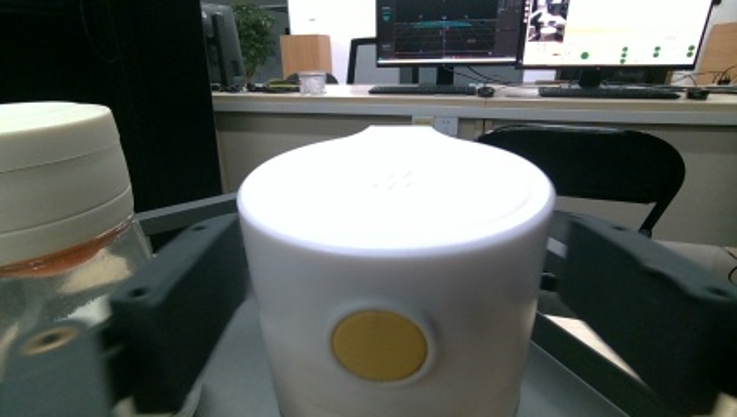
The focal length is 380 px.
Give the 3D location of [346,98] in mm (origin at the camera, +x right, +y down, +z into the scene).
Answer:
(-85, -442, 1515)

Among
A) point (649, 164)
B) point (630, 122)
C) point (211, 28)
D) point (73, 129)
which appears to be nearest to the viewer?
point (73, 129)

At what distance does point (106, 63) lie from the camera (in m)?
1.302

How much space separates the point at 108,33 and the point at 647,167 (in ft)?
5.314

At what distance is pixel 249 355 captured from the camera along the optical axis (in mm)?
225

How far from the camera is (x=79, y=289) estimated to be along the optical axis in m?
0.130

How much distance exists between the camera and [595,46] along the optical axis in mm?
1429

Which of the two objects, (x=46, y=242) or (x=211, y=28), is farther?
(x=211, y=28)

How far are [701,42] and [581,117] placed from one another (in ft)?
1.647

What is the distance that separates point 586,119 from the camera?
1.292 meters

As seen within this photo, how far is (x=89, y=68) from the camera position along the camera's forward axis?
4.295 feet

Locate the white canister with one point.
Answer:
(395,287)

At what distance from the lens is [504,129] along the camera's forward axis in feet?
2.814

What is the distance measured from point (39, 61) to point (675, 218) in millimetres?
2223

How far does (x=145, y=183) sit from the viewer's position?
4.774 ft

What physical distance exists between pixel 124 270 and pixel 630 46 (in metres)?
1.752

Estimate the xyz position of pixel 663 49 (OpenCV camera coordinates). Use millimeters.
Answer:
(1063, -573, 1352)

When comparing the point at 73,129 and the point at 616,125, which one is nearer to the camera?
the point at 73,129
